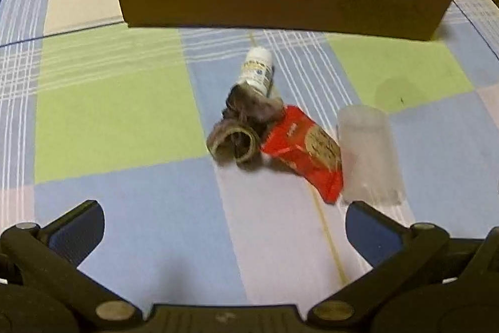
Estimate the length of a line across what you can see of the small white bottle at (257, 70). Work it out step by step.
Real size: about 2.9 cm
Edge pixels: (241, 65), (273, 75)
Apparent size = sqrt((273 - 241)^2 + (75 - 65)^2) = 34 px
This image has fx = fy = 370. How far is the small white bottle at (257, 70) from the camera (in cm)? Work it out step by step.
Depth = focal length * real size / apparent size = 370 * 2.9 / 34 = 31.6 cm
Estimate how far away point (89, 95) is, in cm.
32.7
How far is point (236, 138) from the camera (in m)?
0.26
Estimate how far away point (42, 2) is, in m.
0.40
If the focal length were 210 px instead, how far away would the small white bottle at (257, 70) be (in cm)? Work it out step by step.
Depth = focal length * real size / apparent size = 210 * 2.9 / 34 = 17.9 cm
